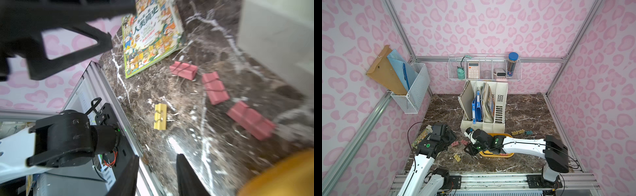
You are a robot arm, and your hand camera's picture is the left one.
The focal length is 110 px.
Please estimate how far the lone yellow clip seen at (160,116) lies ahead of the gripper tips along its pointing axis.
12.6 centimetres
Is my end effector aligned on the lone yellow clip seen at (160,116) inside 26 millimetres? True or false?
false
